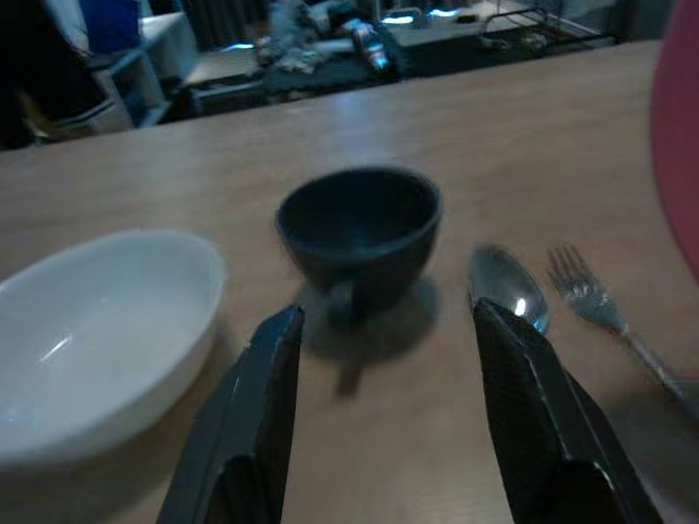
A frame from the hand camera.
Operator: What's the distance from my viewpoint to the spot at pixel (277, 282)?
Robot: The camera is 29.4 cm from the spot at pixel (277, 282).
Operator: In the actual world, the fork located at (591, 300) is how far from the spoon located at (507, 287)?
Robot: Looks like 4.3 cm.
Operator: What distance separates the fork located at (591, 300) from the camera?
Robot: The depth is 24.2 cm.
